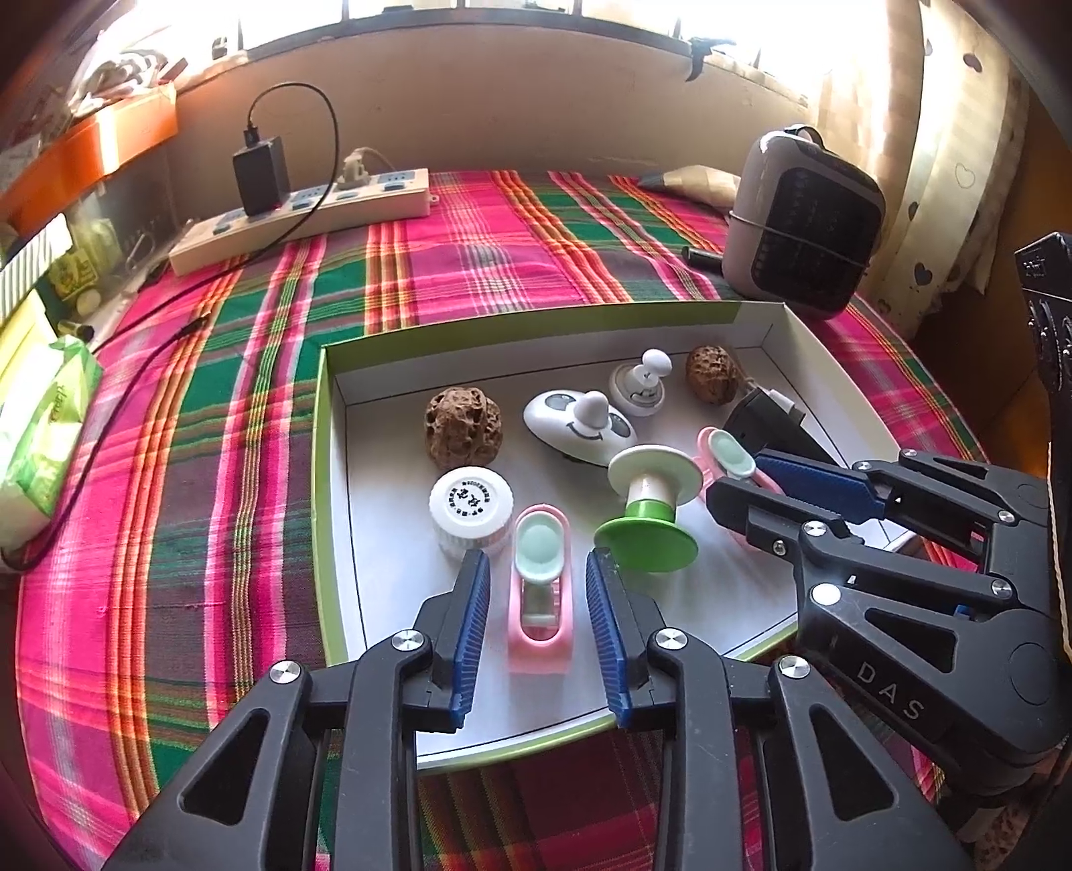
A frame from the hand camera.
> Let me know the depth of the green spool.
11.4 centimeters
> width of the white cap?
2.6 centimeters
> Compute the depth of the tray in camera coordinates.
11.7 centimeters
